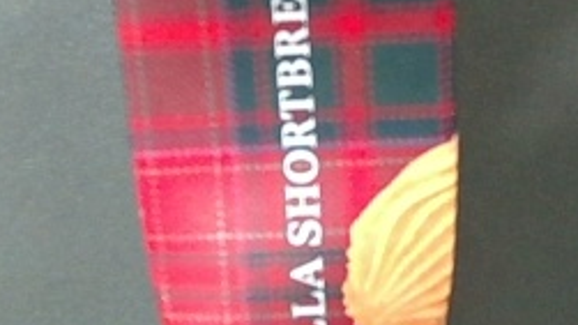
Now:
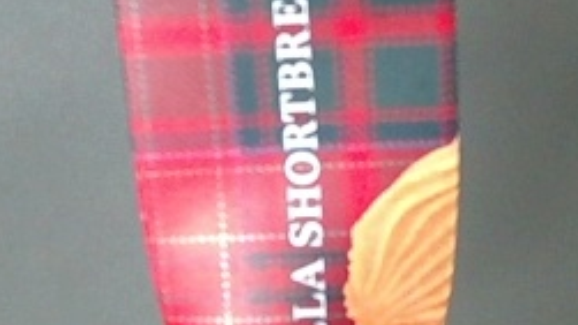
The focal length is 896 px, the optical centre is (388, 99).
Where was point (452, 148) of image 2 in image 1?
moved
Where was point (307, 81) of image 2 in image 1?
moved
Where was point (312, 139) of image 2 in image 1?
moved
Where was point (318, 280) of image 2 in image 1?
moved
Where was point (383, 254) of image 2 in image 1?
moved
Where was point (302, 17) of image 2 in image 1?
moved
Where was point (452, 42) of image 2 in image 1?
moved
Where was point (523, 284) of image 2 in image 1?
out of view
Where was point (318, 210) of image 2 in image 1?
moved
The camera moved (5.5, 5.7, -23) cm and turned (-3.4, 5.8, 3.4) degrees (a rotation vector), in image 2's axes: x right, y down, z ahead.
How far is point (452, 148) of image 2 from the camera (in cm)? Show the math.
Match in image 1: it moved, so can't triangulate
Estimated depth ≈ 10.6 cm
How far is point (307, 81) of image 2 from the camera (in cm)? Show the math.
Match in image 1: it moved, so can't triangulate
Estimated depth ≈ 10.2 cm
